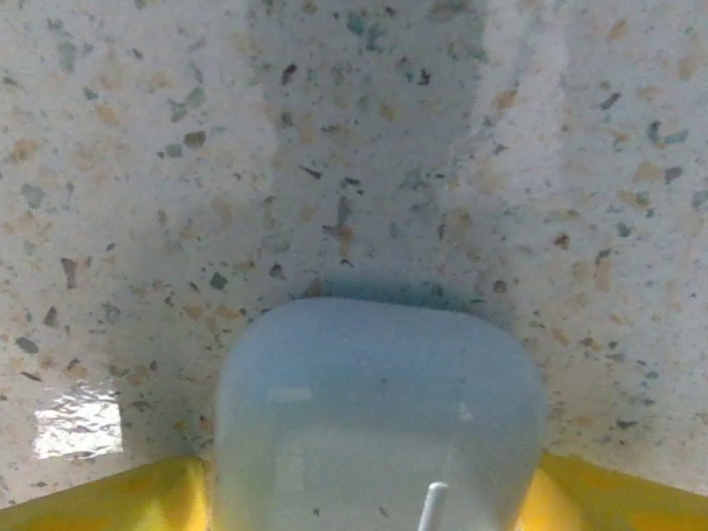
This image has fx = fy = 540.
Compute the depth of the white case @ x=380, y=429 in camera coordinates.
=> about 6.6 centimeters
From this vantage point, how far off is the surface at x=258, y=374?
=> about 6.7 centimeters
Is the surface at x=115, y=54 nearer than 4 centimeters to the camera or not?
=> no
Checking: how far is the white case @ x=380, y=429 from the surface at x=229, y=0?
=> about 5.5 centimeters
